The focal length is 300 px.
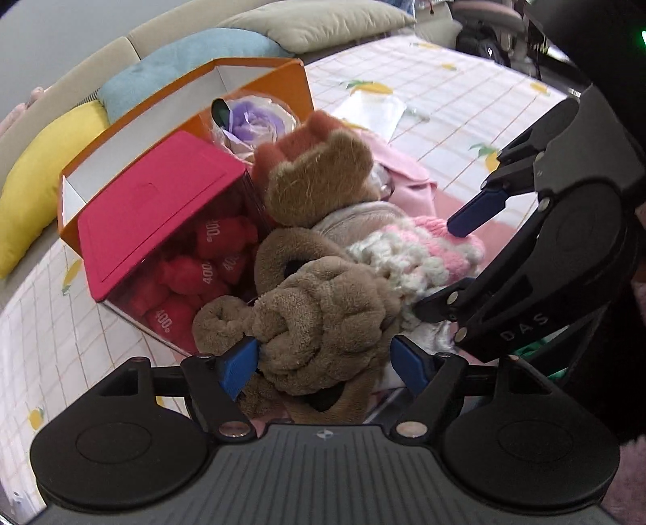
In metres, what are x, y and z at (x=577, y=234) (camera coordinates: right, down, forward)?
(0.087, -0.012, 0.075)

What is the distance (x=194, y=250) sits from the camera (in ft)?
0.578

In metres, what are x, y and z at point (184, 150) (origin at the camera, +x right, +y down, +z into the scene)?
(-0.102, -0.088, 0.191)

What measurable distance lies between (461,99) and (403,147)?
0.578 feet

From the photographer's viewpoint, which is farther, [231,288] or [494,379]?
[231,288]

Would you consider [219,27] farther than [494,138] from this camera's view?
Yes

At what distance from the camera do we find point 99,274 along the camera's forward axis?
0.138m

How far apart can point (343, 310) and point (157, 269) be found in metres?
0.110

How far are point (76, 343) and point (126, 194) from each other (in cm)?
22.4

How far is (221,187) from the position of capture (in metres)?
0.155

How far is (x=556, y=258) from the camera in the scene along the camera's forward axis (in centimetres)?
8.0

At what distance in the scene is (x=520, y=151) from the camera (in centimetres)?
14.0

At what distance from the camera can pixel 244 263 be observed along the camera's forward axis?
0.207 m

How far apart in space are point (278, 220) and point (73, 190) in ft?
1.179

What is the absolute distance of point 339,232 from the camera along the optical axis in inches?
8.18

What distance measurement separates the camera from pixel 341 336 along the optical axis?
142mm

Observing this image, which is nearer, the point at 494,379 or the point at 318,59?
the point at 494,379
